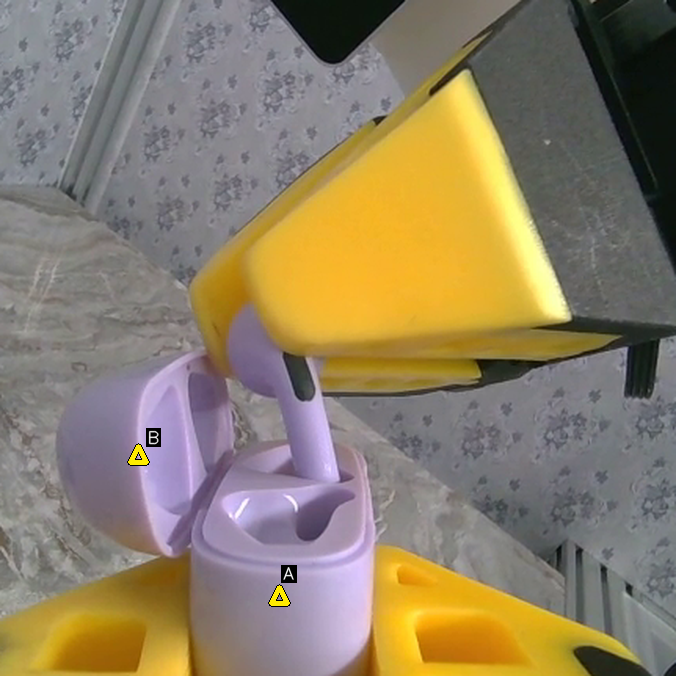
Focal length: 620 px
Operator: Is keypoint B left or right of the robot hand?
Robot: left
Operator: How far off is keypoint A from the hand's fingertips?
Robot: around 35 millimeters
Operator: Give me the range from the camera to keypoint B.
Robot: around 65 millimeters
